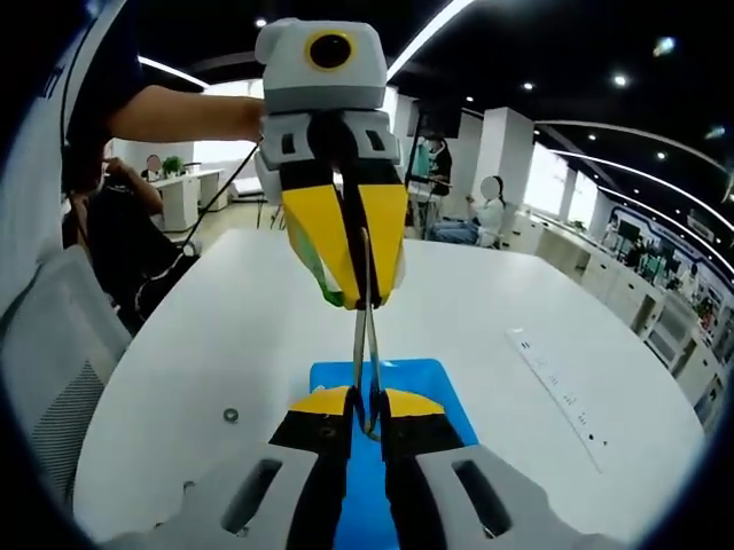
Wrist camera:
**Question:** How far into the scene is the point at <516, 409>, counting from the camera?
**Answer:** 22.1 centimetres

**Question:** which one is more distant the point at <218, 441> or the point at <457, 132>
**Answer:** the point at <457, 132>

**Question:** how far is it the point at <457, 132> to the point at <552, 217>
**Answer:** 435.7 centimetres

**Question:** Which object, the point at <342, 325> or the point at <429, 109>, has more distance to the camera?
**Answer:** the point at <429, 109>

